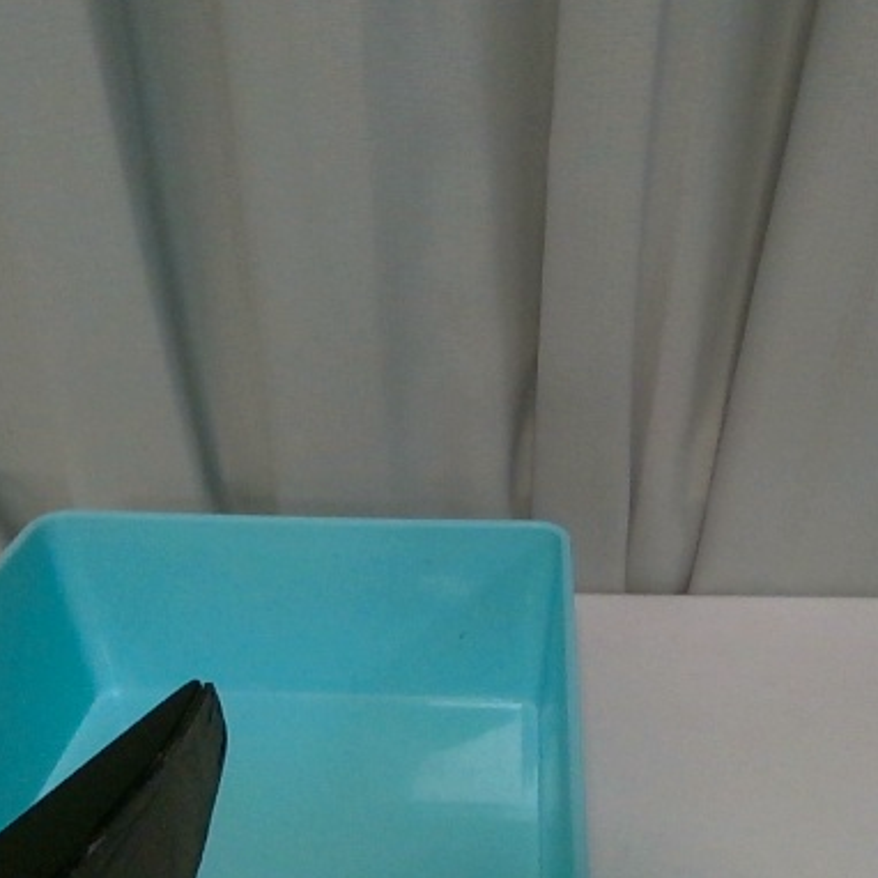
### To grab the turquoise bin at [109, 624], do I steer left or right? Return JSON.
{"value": "left"}

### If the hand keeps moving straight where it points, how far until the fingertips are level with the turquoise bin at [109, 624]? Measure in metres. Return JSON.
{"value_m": 0.277}

